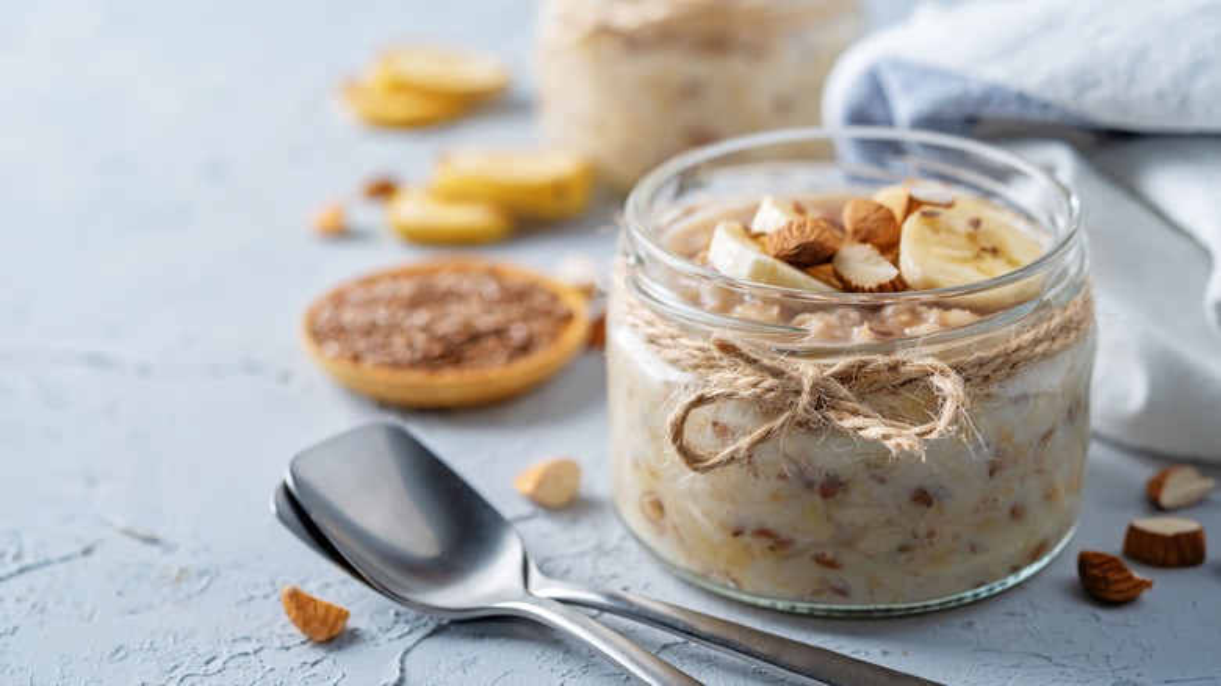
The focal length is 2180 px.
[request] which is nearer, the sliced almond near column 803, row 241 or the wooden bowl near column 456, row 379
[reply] The sliced almond
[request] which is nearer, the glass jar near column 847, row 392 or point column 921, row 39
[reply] The glass jar near column 847, row 392
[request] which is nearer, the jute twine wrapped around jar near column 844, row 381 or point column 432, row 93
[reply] The jute twine wrapped around jar near column 844, row 381
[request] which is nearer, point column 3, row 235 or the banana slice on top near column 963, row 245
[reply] The banana slice on top near column 963, row 245
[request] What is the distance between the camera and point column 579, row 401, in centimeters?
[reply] 52.4 cm
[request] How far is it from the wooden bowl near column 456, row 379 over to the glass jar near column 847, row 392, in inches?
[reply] 5.3 in
